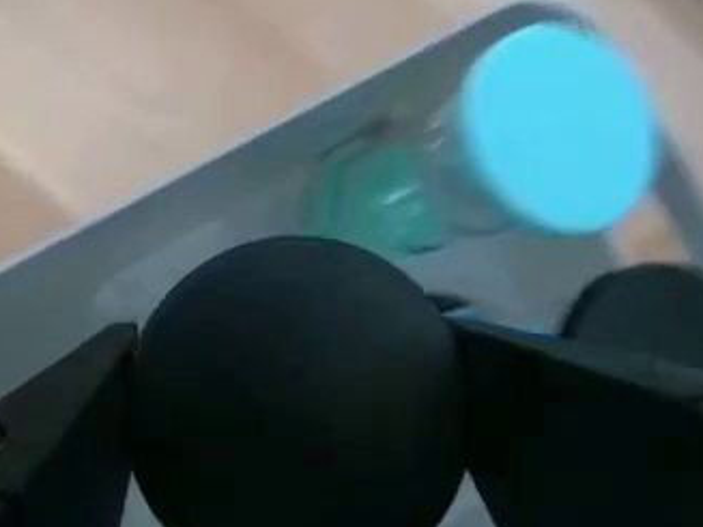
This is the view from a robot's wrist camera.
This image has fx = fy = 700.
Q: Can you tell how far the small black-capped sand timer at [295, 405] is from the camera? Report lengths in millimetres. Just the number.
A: 91
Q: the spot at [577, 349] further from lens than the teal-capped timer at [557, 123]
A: no
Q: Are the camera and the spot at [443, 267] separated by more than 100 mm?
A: yes
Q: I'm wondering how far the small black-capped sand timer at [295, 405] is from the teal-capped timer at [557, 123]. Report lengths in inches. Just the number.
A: 3.5
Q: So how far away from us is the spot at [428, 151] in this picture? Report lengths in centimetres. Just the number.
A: 15.7
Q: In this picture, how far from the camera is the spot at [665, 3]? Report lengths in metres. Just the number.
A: 0.306
